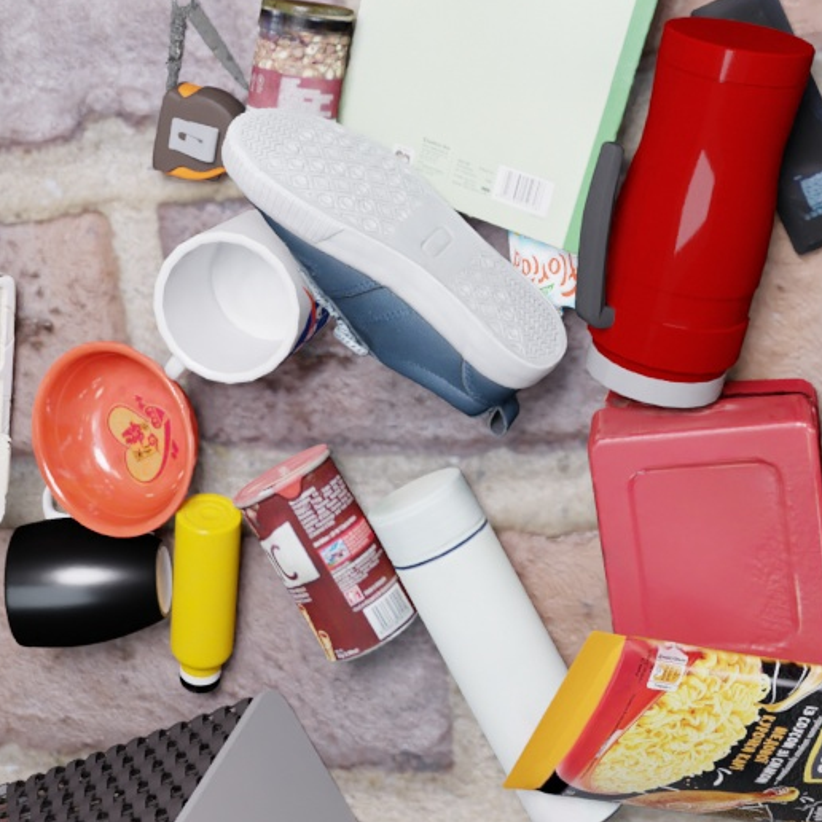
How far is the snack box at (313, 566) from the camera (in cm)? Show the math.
Edges: (276, 465), (378, 647)
Real span parallel to the image plane: about 13.3 cm
Span in the image = sqrt((378 - 276)^2 + (647 - 465)^2) = 209 px
Focal length: about 1460 px
Depth = focal length * real span / span in the image = 1460 * 13.3 / 209 = 92.9 cm
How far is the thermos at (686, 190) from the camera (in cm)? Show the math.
Edges: (738, 22), (649, 404)
Real span parallel to the image plane: about 21.1 cm
Span in the image = sqrt((738 - 649)^2 + (404 - 22)^2) = 392 px
Depth = focal length * real span / span in the image = 1460 * 21.1 / 392 = 78.6 cm
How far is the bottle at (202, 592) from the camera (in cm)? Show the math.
Edges: (207, 493), (200, 692)
Real span parallel to the image plane: about 13.3 cm
Span in the image = sqrt((207 - 200)^2 + (692 - 493)^2) = 199 px
Depth = focal length * real span / span in the image = 1460 * 13.3 / 199 = 97.6 cm
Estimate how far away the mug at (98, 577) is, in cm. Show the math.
Edges: (3, 568), (171, 568)
Real span parallel to the image plane: about 11.4 cm
Span in the image = 171 - 3 = 168 px
Depth = focal length * real span / span in the image = 1460 * 11.4 / 168 = 99.1 cm
